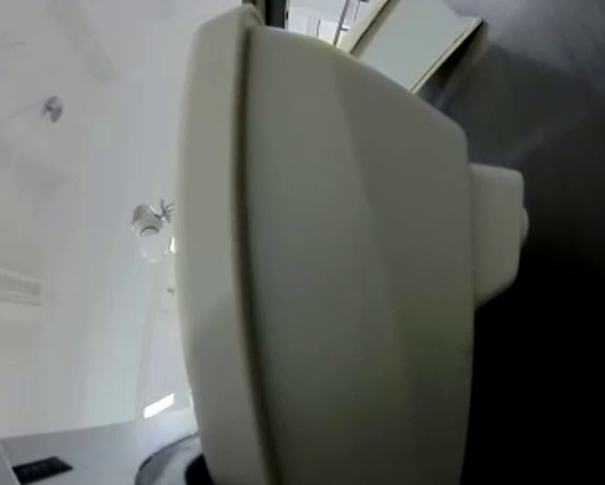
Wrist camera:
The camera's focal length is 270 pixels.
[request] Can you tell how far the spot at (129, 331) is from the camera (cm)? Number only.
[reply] 232
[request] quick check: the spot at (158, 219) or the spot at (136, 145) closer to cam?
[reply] spot at (158, 219)
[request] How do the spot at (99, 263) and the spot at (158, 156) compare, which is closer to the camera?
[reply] spot at (99, 263)
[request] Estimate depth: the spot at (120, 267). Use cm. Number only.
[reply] 250
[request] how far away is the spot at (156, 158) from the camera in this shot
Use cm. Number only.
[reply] 289
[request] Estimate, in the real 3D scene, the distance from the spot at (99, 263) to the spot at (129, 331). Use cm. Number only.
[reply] 76
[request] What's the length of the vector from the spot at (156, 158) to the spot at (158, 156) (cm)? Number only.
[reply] 3
